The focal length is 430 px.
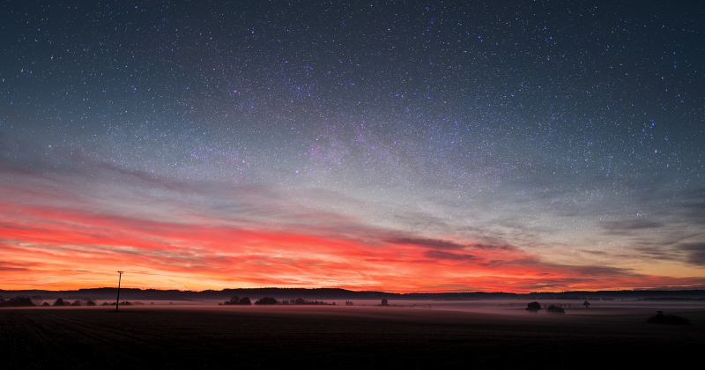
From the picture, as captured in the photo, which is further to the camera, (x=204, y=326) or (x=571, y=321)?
(x=571, y=321)

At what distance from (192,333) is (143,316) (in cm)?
3770

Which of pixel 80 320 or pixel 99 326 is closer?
pixel 99 326

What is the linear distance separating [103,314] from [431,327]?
58347 millimetres

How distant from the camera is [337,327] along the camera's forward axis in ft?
171

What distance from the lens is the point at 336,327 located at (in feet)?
171

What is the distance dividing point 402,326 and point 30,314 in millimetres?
69084

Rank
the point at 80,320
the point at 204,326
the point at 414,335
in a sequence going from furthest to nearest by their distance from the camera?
the point at 80,320, the point at 204,326, the point at 414,335

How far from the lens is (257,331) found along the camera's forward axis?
43.5m

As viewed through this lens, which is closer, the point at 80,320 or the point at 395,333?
the point at 395,333

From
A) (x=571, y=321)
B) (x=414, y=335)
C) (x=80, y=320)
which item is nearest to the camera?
(x=414, y=335)

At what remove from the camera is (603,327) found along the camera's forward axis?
59906mm

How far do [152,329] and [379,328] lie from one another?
25.0 meters

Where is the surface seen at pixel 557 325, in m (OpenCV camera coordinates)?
(30.86, 21.17, 64.06)

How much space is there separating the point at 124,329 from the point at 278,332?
605 inches

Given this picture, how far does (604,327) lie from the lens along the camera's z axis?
59.8 metres

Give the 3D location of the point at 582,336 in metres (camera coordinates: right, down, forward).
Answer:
(23.38, 15.34, 43.16)

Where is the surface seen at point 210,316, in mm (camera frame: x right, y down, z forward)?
(-25056, 23195, 74875)

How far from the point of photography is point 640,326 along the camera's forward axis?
63.8 meters

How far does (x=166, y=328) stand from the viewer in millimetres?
45062

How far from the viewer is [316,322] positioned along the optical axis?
6091 cm

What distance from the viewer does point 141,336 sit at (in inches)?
1420

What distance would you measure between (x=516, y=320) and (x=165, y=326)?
2419 inches
